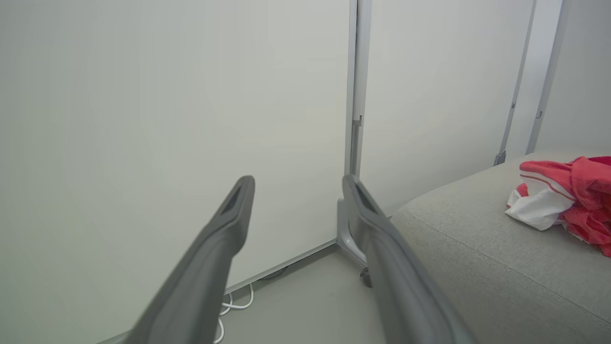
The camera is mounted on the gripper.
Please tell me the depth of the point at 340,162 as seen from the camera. Around 744 mm.
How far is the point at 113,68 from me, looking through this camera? Around 395 mm.
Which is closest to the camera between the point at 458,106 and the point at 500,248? The point at 500,248.
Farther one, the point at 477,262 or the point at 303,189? The point at 303,189.
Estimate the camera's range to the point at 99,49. Around 378 mm.
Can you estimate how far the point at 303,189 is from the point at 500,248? Around 464 mm.
